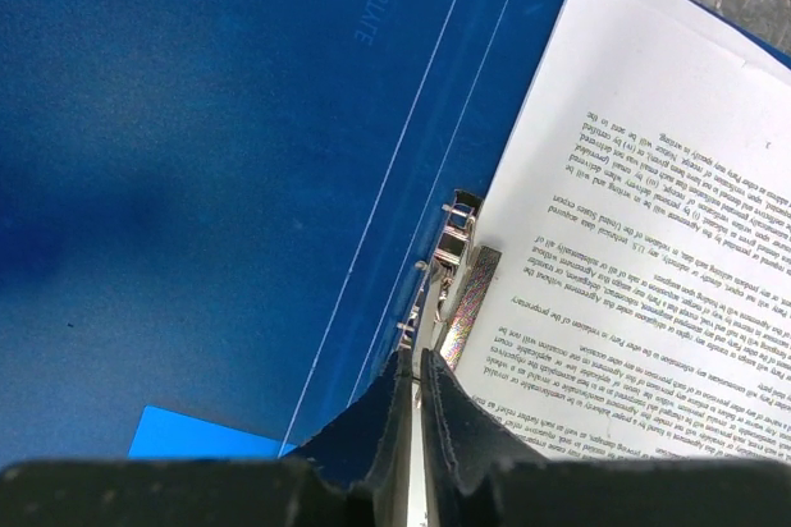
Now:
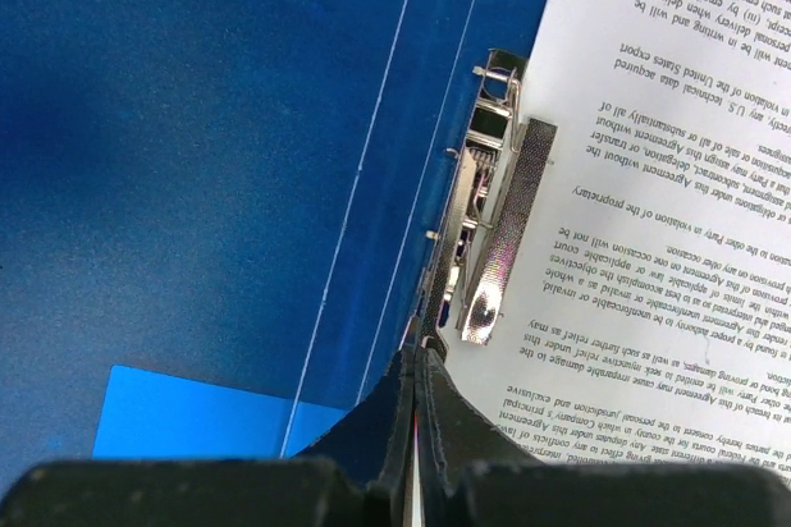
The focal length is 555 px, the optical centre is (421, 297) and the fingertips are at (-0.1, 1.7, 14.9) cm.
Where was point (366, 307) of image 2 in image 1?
[345, 377]
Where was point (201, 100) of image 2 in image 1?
[237, 213]
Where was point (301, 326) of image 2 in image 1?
[294, 386]
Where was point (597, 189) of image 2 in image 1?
[529, 300]
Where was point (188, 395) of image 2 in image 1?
[202, 434]
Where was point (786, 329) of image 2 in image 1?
[671, 414]
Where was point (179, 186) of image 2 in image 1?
[212, 274]
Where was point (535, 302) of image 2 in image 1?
[477, 381]
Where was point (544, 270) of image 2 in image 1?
[485, 357]
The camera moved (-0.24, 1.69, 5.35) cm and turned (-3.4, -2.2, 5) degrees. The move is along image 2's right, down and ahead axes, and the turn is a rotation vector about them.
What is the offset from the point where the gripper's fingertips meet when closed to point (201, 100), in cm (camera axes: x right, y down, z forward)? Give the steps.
Match in image 1: (237, 213)
Lens distortion: small
With the camera's turn undone = (237, 213) rotated by (3.4, 2.2, -5) degrees = (251, 196)
Disparity in y = 196 - 100 = 96 px
Pixels from centre = 196 - 297 = -101 px
Depth = (focal length × move down - pixels from centre × move ahead) / disparity = (555 × 1.69 - (-101) × 5.35) / 96 = (937.95 - (-540.35)) / 96 = 1478.3 / 96 = 15.4 cm
Right of the camera = (x - centre x) × depth / focal length = (201 - 421) × 15.4 / 555 = -6.1 cm
Down from the camera = (y - centre y) × depth / focal length = (100 - 297) × 15.4 / 555 = -5.5 cm
From the fingertips = (right, down, depth) - fingertips = (-6.1, -5.5, 15.4) - (-0.1, 1.7, 14.9) = (-6.0, -7.2, 0.5) cm
Would the fingertips close on that exact spot? no
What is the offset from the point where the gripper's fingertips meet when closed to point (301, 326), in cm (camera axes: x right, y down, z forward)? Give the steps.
Match in image 1: (294, 386)
Lens distortion: small
With the camera's turn undone = (294, 386) rotated by (3.4, 2.2, -5) degrees = (324, 362)
Disparity in y = 362 - 326 = 36 px
Pixels from centre = 362 - 297 = 65 px
Depth = (focal length × move down - pixels from centre × move ahead) / disparity = (555 × 1.69 - 65 × 5.35) / 36 = (937.95 - 347.75) / 36 = 590.2 / 36 = 16.4 cm
Right of the camera = (x - centre x) × depth / focal length = (301 - 421) × 16.4 / 555 = -3.5 cm
Down from the camera = (y - centre y) × depth / focal length = (326 - 297) × 16.4 / 555 = 0.9 cm
From the fingertips = (right, down, depth) - fingertips = (-3.5, 0.9, 16.4) - (-0.1, 1.7, 14.9) = (-3.4, -0.8, 1.5) cm
Would the fingertips close on that exact spot? no
